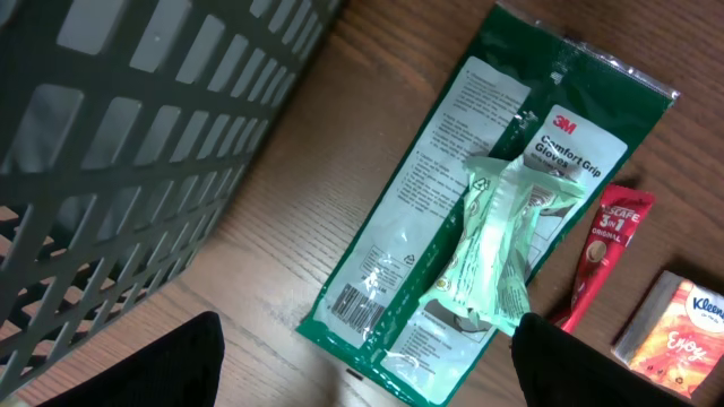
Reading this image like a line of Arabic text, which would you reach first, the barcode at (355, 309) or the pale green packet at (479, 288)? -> The pale green packet.
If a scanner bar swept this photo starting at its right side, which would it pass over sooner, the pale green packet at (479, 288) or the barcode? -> The pale green packet.
